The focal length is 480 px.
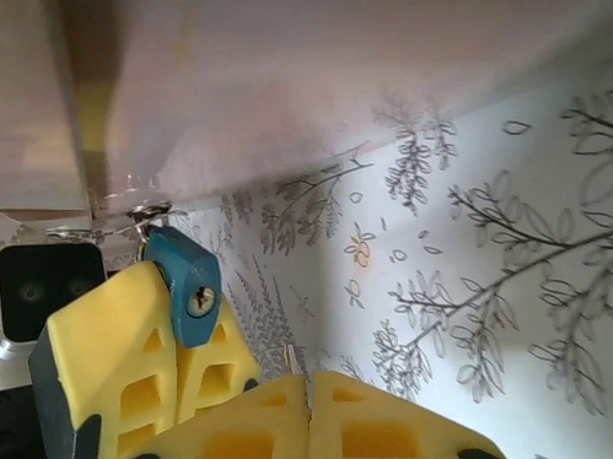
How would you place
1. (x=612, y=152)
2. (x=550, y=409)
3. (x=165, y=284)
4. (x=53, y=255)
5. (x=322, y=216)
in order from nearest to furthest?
(x=612, y=152)
(x=550, y=409)
(x=165, y=284)
(x=322, y=216)
(x=53, y=255)

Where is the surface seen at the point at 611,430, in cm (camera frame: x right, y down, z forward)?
(5.0, 3.3, 8.0)

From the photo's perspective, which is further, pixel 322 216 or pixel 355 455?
pixel 322 216

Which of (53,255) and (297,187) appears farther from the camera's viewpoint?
(53,255)

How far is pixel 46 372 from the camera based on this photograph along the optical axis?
13.1cm

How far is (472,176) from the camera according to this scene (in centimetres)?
9.7

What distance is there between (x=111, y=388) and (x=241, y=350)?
36 millimetres

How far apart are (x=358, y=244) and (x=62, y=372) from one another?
0.284 feet

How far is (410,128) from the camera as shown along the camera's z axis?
103mm

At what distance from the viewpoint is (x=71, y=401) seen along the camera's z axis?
113 mm

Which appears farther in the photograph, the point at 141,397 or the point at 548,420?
the point at 141,397

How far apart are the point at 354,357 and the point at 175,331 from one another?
6.7 centimetres

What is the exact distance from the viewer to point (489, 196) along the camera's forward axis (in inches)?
3.67

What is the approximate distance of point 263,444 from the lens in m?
0.07

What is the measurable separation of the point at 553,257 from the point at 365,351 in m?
0.08

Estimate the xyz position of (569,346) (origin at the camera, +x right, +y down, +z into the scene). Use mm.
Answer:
(46, 20, 84)

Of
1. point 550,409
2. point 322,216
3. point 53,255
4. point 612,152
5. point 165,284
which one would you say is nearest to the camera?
point 612,152

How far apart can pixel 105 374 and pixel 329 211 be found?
0.266 feet

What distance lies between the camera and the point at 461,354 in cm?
11.1

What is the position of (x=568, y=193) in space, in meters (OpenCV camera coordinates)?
(0.043, -0.006, 0.078)

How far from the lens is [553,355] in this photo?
88 millimetres

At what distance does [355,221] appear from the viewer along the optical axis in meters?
0.14
